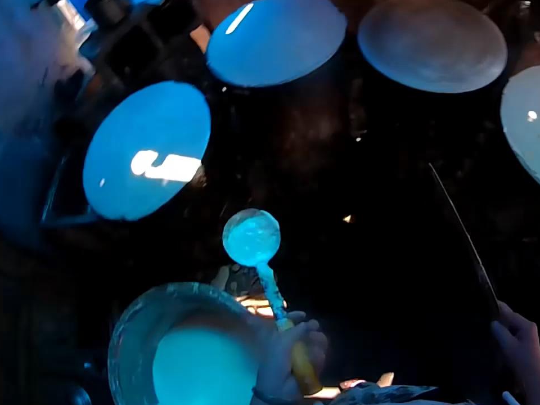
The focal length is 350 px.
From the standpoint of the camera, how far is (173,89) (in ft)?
2.648

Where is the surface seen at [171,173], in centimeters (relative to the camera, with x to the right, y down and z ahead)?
(-21.2, -5.8, 72.0)

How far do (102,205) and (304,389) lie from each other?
2.006ft

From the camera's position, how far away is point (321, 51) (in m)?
0.752

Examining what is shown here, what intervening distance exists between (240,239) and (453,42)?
0.656 meters

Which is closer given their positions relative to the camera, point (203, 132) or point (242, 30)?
point (203, 132)

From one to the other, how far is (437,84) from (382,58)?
0.143 meters

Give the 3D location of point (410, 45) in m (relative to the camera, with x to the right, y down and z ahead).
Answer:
(0.321, -0.368, 0.696)

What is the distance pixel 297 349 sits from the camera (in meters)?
0.406

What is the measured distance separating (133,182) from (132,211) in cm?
6.4

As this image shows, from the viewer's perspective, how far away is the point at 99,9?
83.9 cm

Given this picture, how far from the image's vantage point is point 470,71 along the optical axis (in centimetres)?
63.2

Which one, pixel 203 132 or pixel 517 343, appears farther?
pixel 203 132

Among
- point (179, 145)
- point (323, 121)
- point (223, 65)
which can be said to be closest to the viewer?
point (179, 145)

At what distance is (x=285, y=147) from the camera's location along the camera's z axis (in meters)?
1.014

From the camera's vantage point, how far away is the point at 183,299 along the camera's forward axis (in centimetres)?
82.2

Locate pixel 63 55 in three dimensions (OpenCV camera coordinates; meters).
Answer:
(-0.903, -0.586, 1.173)

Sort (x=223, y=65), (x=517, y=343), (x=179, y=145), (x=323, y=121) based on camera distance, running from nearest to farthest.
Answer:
(x=517, y=343) → (x=179, y=145) → (x=223, y=65) → (x=323, y=121)

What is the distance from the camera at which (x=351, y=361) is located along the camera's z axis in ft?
4.082

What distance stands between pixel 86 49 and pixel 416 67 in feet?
3.143

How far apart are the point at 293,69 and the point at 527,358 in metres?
0.738

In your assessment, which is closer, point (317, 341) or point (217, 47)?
point (317, 341)

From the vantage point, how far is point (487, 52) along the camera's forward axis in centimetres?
64.0
